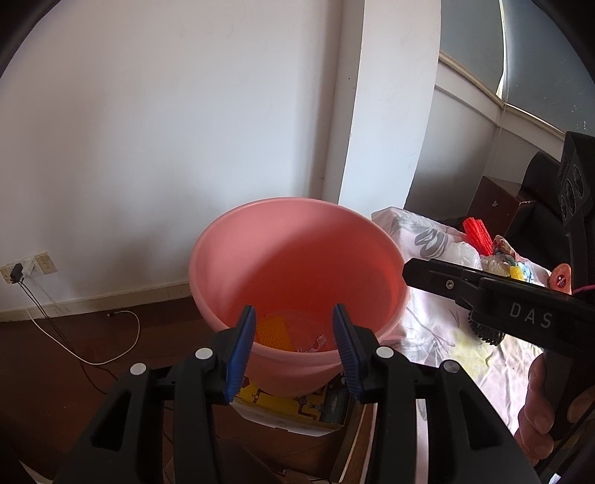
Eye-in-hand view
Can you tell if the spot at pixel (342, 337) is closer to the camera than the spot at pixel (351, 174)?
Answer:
yes
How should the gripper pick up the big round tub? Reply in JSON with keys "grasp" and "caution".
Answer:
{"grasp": "pinch the rim, with one finger inside and one outside", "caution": "keep it level so the items inside don't shift or spill"}
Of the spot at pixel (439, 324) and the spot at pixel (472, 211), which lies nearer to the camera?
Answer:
spot at pixel (439, 324)
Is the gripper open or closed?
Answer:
Open
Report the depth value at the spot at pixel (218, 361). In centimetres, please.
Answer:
7.6
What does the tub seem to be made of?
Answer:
It seems to be made of plastic.
